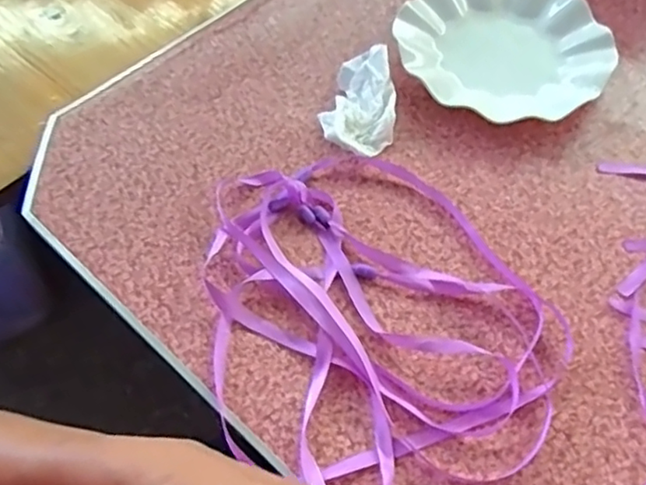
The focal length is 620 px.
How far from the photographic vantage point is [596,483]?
0.361 metres

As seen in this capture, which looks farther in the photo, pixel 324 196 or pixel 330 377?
pixel 324 196

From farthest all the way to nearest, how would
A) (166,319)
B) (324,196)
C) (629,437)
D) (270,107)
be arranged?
(270,107) → (324,196) → (166,319) → (629,437)

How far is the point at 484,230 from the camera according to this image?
17.95 inches

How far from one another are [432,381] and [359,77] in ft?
0.852

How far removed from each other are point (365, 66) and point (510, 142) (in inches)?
5.33

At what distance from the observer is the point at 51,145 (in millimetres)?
513

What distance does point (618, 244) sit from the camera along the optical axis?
0.446m

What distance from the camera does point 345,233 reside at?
456 mm

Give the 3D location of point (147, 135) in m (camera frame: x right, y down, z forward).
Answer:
(-0.140, -0.086, 0.513)

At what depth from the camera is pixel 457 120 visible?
50.7 centimetres

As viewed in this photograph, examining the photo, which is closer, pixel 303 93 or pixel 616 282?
pixel 616 282

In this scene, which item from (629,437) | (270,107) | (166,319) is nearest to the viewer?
(629,437)

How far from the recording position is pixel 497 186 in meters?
0.476

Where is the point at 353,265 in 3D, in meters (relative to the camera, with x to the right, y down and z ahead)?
(0.022, 0.017, 0.444)

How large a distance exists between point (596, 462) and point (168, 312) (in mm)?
290

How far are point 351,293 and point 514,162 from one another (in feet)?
0.576

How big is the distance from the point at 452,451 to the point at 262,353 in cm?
13.5

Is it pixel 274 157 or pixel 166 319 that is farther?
pixel 274 157

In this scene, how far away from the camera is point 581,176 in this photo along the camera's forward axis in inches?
18.84

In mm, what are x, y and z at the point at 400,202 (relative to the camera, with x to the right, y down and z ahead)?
(59, -31, 473)

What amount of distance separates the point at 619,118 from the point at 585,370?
234mm

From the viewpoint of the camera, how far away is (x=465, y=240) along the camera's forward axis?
1.481 ft
